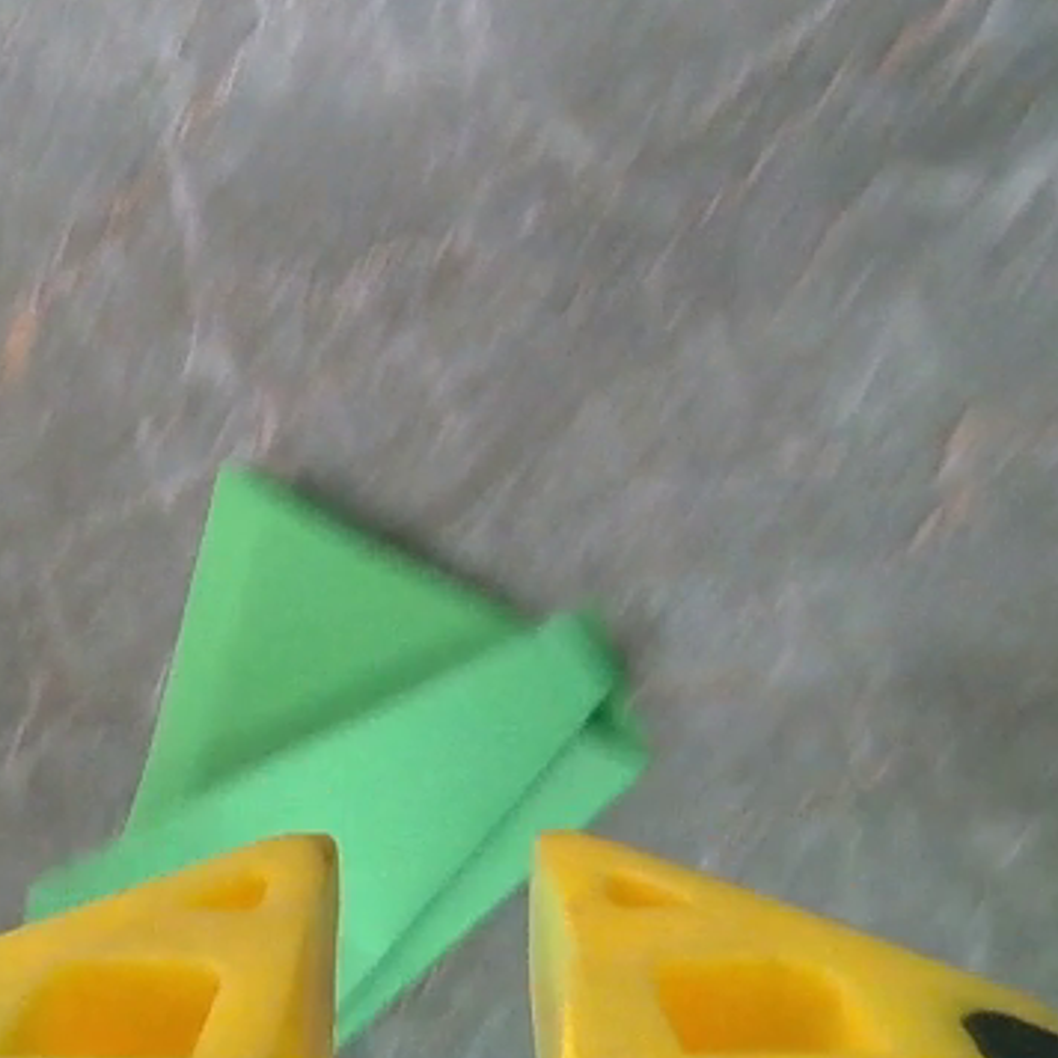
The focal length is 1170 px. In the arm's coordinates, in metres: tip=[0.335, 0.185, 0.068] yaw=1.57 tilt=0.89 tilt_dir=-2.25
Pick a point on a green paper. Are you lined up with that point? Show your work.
Green paper: at (358, 699)
Where the gripper would land if lowered straight down: (753, 783)
Offset right in the picture ≈ -0.060 m
Offset up in the picture ≈ 0.004 m
Picture right, in the arm's axes = (cos(yaw), sin(yaw)) = (cos(1.57), sin(1.57)) = (0.001, 1.000)
Picture up, in the arm's axes = (-sin(yaw), cos(yaw)) = (-1.000, 0.001)
Move = offset right × picture right + offset up × picture up = -0.060 × (0.001, 1.000) + 0.004 × (-1.000, 0.001) = (-0.004, -0.060) m
Target = tip + move = (0.335, 0.185) + (-0.004, -0.060) = (0.331, 0.125) m
Length of the move = √((-0.004)² + (-0.060)²) = 0.060 m
Lined up (within 0.02 m)? 0.060 ≥ 0.02, so no
